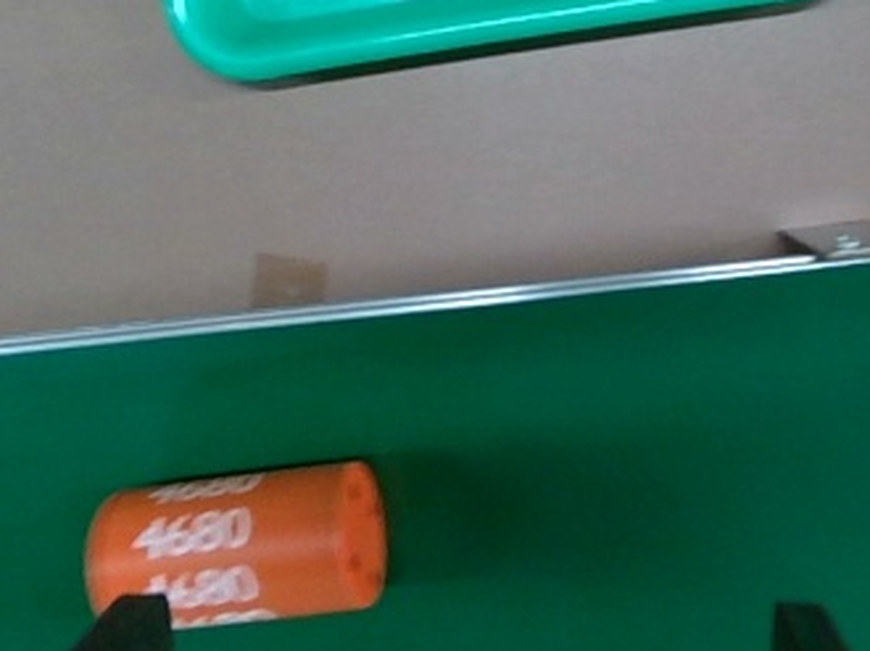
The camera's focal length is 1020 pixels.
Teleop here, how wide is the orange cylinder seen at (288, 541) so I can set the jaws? 1.7 in
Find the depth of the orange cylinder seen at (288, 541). 11.9 in
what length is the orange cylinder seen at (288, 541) 3.6 in
